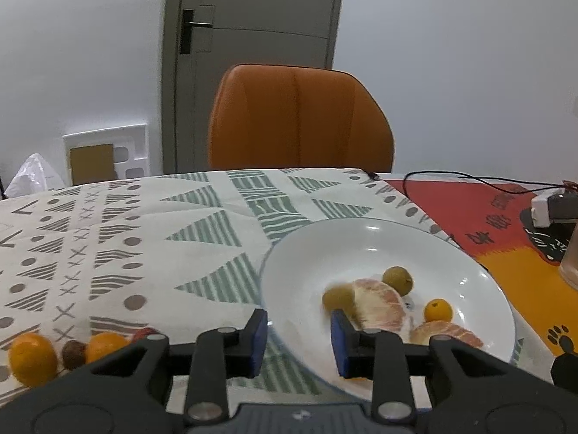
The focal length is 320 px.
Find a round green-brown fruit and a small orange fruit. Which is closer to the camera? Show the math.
Round green-brown fruit: pixel (397, 280), depth: about 26.6 cm
Small orange fruit: pixel (438, 310), depth: about 23.8 cm
Comparison: 23.8 < 26.6
Answer: small orange fruit
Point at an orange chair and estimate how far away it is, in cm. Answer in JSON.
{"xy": [300, 120], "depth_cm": 76.4}
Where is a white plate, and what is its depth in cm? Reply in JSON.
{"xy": [391, 228], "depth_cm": 31.9}
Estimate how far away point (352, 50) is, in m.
1.40
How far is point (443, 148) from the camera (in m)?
1.01
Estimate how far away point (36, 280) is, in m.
0.23
